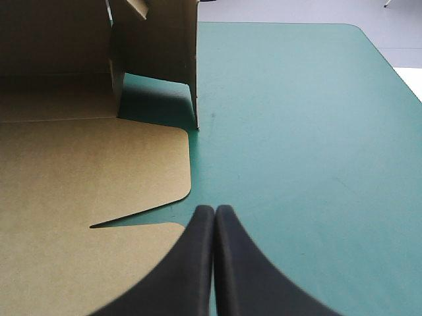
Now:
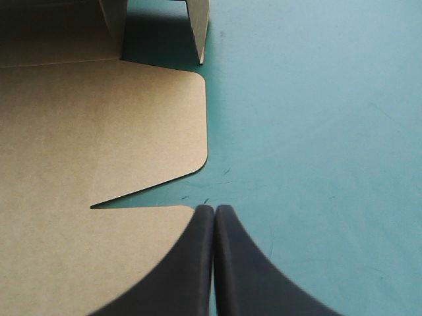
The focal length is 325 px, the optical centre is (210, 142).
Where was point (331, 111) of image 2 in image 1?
[301, 181]
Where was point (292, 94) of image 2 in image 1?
[268, 166]
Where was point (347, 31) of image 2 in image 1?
[313, 122]
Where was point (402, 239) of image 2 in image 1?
[362, 292]
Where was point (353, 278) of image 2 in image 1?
out of view
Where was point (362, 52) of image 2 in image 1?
[326, 138]
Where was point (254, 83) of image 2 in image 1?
[236, 155]
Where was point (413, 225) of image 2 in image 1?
[371, 280]
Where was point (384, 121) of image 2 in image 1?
[345, 192]
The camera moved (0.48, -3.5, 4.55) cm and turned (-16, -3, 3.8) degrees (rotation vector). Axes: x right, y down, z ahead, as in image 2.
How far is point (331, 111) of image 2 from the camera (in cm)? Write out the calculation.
Match in image 1: (301, 181)
Lens distortion: small
Corrected for the turn = (301, 181) rotated by (16, 3, -3.8) degrees = (320, 83)
Shift in y = 83 - 111 = -28 px
Pixels from centre = 83 - 142 = -59 px
Depth = (focal length * move down - pixels from centre * move ahead) / shift = (325 * (-3.5) - (-59) * 4.55) / (-28) = (-1137.5 - (-268.45)) / (-28) = -869.05 / (-28) = 31.0 cm
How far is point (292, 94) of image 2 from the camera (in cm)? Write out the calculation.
Match in image 1: (268, 166)
Lens distortion: small
Corrected for the turn = (268, 166) rotated by (16, 3, -3.8) degrees = (286, 69)
Shift in y = 69 - 94 = -25 px
Pixels from centre = 69 - 142 = -73 px
Depth = (focal length * move down - pixels from centre * move ahead) / shift = (325 * (-3.5) - (-73) * 4.55) / (-25) = (-1137.5 - (-332.15)) / (-25) = -805.35 / (-25) = 32.2 cm
